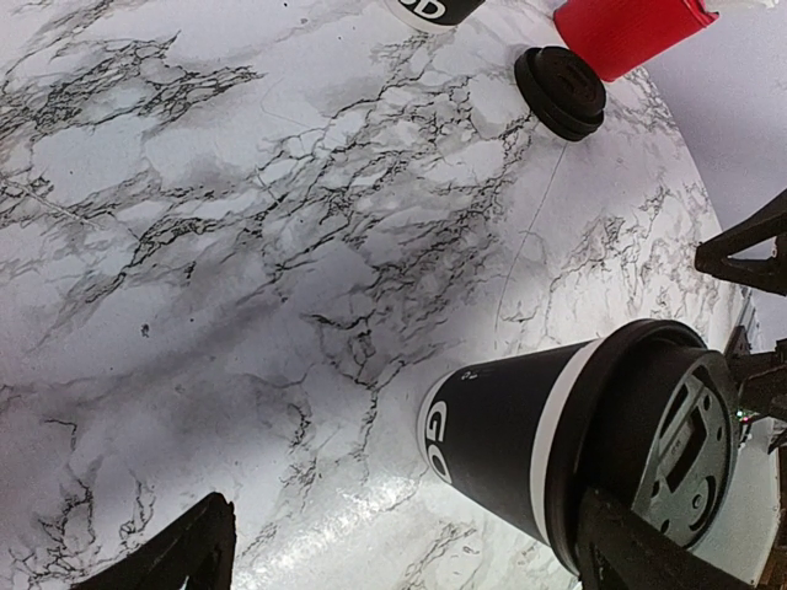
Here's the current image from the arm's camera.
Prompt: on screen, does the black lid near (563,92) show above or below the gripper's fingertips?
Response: above

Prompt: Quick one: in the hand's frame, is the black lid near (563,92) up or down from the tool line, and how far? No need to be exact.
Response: up: 12 cm

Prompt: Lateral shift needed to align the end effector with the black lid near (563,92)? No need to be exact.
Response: right: 12 cm

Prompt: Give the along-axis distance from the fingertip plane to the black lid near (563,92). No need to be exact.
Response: ~26 cm

